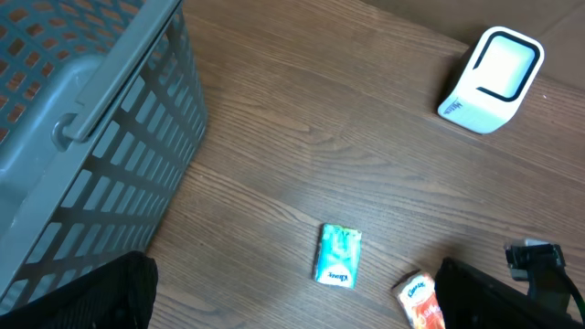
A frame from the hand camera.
[request] which one is shorter in length in real life, the white barcode scanner at <480, 105> or the pale green printed packet at <340, 249>?
[A] the white barcode scanner
[B] the pale green printed packet
[reply] B
[request] Camera stays still; the grey slatted basket at <104, 113> moves. Right or left to be horizontally centred?
[A] right
[B] left
[reply] A
[request] In the image, should the grey slatted basket at <104, 113> move up or down to reach the pale green printed packet at <340, 249>?
[A] down
[B] up
[reply] A
[request] Hey, in this wrist-cam shot, is the pale green printed packet at <340, 249> down or up from the white barcode scanner at <480, 105>?
[A] down
[B] up
[reply] A
